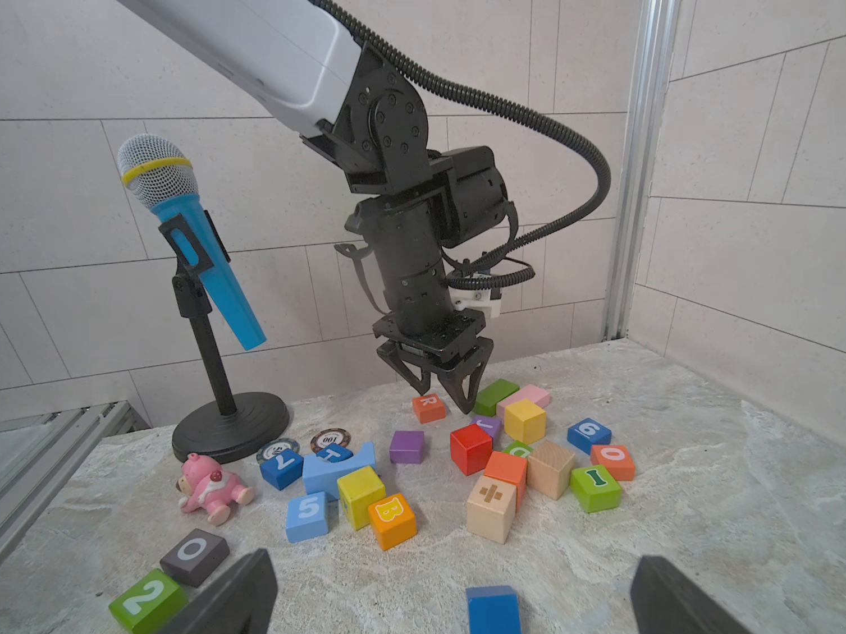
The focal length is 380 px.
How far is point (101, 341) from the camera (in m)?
0.481
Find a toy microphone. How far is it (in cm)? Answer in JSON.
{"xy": [155, 166], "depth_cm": 31.1}
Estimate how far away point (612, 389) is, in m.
0.483
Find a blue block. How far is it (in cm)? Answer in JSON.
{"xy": [492, 601], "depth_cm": 23.2}
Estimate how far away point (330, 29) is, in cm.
21.6
